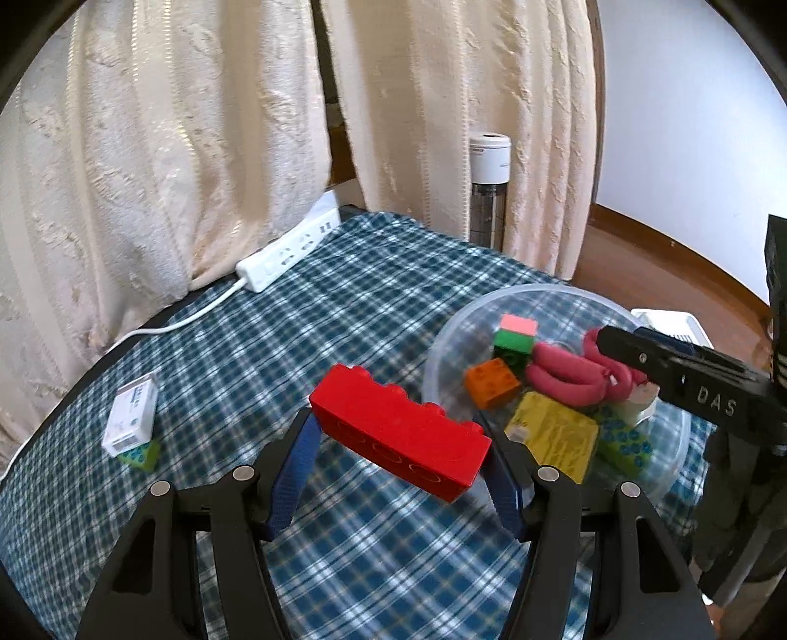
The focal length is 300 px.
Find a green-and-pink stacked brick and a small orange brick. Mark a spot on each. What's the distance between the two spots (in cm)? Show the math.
Green-and-pink stacked brick: pixel (514, 335), depth ≈ 23.0 cm
Small orange brick: pixel (492, 383), depth ≈ 21.3 cm
Gap across the image ≈ 4.3 cm
Depth gap = 23.0 − 21.3 = 1.7 cm
Total distance = √(gap across the image² + depth gap²) = √(4.3² + 1.7²) = 4.6 cm
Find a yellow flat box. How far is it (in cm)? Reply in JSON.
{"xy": [554, 436], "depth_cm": 16.1}
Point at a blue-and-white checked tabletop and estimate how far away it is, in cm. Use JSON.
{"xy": [345, 305], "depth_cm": 33.2}
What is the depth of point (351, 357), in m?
0.276
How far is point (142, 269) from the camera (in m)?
0.292
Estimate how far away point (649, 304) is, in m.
1.268
